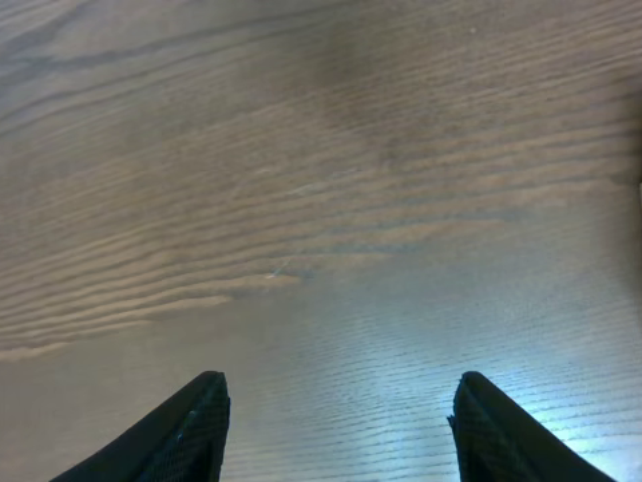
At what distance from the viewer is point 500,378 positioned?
32.1 cm

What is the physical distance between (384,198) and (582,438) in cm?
23.0

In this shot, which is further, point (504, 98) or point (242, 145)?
point (242, 145)

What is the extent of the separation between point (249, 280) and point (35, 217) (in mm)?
208

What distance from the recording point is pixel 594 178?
0.305 meters

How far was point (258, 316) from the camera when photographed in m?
0.357

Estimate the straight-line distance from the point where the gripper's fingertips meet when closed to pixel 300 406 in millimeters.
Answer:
276

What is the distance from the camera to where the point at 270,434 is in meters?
0.357

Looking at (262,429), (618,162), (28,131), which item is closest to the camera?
(618,162)

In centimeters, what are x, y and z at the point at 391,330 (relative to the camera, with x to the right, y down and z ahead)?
(5.5, 6.9, 33.6)

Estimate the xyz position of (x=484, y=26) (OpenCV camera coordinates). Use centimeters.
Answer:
(12.2, -16.0, 31.7)

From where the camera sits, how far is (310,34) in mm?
343

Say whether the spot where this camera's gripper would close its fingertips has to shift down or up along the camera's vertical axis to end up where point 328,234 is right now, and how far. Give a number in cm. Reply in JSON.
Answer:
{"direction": "up", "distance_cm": 3.9}

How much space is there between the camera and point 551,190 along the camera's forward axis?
1.021ft

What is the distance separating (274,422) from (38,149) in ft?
1.041

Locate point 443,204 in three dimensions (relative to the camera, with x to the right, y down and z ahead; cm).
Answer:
(9.3, -2.8, 32.7)

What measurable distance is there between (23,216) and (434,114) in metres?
0.369

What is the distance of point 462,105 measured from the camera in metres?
0.322

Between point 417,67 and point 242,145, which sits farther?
point 242,145

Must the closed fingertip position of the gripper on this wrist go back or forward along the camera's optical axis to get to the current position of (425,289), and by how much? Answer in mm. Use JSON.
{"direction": "forward", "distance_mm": 235}

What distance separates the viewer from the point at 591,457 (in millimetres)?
309

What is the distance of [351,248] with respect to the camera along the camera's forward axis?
34.1 centimetres

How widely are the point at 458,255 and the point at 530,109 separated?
0.119m

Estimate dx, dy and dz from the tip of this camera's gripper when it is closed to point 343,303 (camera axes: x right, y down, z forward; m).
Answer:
(0.015, 0.015, 0.248)

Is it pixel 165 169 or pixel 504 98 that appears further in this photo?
pixel 165 169

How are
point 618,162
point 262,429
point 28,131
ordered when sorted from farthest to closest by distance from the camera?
1. point 28,131
2. point 262,429
3. point 618,162

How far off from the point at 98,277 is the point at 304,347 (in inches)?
7.56
